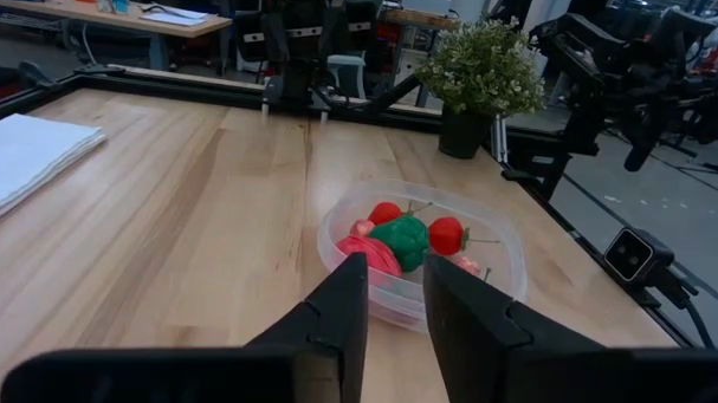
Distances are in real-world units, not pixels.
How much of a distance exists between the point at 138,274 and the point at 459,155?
533mm

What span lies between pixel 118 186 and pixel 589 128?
2.804 feet

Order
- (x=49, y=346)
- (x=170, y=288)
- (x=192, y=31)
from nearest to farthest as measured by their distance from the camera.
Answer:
(x=49, y=346), (x=170, y=288), (x=192, y=31)

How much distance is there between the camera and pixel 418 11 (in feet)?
7.997

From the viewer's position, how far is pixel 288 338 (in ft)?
0.198

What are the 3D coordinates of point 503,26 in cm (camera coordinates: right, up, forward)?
(21.9, 26.5, 58.0)

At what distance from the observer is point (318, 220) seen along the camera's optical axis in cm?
42.4

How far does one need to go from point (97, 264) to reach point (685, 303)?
0.530 meters

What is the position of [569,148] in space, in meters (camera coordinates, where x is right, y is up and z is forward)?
(0.453, 0.114, 0.819)

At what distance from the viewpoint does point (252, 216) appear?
40.6 cm

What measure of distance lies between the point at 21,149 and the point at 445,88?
0.544m

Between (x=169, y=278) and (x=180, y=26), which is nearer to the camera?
(x=169, y=278)

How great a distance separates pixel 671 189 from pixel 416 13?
2.817 metres

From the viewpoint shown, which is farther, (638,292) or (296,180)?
(296,180)

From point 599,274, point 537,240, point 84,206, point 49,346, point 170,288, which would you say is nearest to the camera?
point 49,346

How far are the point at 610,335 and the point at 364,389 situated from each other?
241 millimetres

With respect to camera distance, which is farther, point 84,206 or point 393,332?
point 84,206

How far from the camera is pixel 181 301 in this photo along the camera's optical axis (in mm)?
289

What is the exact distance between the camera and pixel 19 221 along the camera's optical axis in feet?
1.106

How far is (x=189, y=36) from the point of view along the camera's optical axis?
197.4cm

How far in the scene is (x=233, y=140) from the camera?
57.8 cm

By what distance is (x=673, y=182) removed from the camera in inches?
140.63

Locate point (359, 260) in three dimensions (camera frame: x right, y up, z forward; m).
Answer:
(0.000, -0.016, 0.102)
